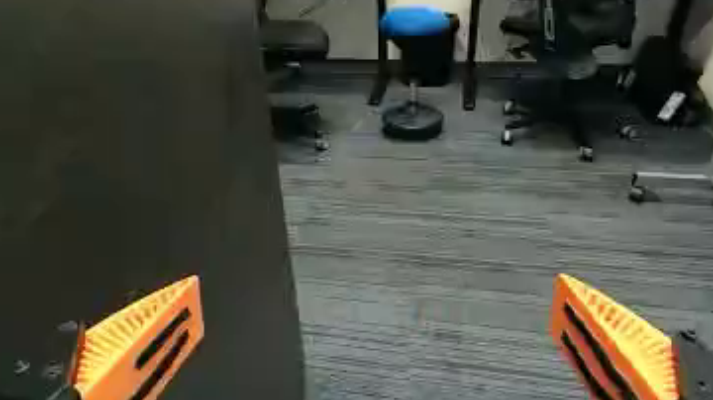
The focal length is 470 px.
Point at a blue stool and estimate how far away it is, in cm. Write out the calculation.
Pixel: (422, 32)
Edge pixels: (419, 8), (419, 139)
Size in pixels = 139 - 8 = 131 px
Physical size ≈ 63.8 cm
Distance = focal length × physical size / size in pixels = 470 × 63.8 / 131 = 228.9 cm
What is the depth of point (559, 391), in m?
1.165
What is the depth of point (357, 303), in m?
1.448
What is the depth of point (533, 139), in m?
2.382
